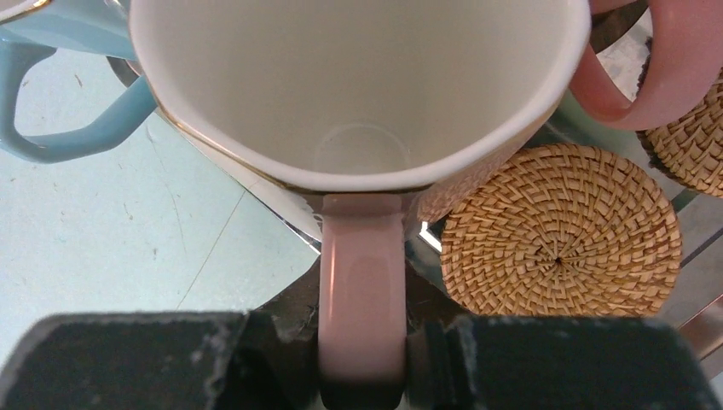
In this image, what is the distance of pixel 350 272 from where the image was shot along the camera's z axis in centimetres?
7.4

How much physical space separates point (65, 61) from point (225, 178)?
0.12m

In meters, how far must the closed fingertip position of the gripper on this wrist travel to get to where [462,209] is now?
0.06

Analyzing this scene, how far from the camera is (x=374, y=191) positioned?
0.06m

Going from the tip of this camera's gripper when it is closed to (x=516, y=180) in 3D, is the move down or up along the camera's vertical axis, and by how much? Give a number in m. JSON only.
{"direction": "up", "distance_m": 0.029}

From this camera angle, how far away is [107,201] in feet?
0.73

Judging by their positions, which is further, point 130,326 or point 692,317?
point 692,317

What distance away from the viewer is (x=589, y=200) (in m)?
0.17

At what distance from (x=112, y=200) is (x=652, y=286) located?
29.7 centimetres

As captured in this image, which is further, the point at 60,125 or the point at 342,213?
the point at 60,125

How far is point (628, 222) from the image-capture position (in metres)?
0.17

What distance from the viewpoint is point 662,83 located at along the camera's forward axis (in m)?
0.08

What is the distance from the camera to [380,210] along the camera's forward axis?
2.89 inches

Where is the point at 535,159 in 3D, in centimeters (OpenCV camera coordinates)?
(7.9, -2.2, 16.8)

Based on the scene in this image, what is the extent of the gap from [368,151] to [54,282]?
0.23 meters

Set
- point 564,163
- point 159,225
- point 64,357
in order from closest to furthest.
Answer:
point 64,357
point 564,163
point 159,225

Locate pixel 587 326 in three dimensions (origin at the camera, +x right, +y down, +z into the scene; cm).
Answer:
(2.1, 1.1, 3.4)

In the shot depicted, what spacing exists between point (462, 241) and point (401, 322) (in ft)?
0.39

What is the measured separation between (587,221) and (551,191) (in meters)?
0.02

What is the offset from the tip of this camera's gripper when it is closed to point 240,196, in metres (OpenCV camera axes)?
(-0.069, -0.023, 0.057)

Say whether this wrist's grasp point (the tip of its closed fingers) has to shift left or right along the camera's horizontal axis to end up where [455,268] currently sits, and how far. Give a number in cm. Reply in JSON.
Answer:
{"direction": "right", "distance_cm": 4.6}

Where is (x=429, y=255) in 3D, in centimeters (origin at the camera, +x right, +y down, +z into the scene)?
(3.4, 2.6, 19.4)

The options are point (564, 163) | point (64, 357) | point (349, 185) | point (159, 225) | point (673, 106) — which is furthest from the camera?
point (159, 225)

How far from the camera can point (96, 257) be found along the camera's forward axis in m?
0.23

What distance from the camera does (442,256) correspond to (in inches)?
7.30

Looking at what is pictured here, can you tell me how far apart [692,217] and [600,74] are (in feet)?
0.33

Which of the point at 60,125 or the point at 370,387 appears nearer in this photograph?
the point at 370,387
